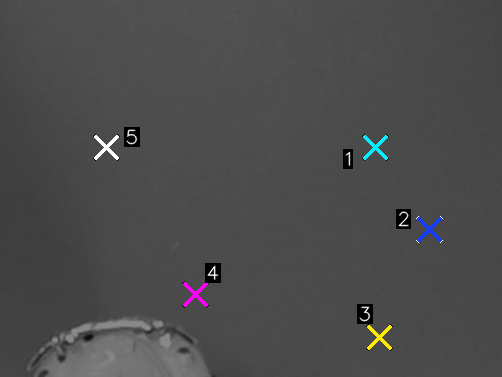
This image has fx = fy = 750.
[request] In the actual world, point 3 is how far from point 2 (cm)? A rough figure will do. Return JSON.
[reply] {"value_cm": 5}
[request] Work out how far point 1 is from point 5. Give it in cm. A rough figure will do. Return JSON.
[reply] {"value_cm": 12}
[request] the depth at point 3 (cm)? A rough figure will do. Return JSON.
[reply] {"value_cm": 33}
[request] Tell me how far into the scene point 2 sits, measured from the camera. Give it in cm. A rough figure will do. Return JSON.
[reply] {"value_cm": 33}
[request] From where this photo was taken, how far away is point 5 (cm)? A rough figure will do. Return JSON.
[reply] {"value_cm": 33}
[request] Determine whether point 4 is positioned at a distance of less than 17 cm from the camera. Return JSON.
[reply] {"value": false}
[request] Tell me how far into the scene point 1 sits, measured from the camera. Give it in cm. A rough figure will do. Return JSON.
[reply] {"value_cm": 33}
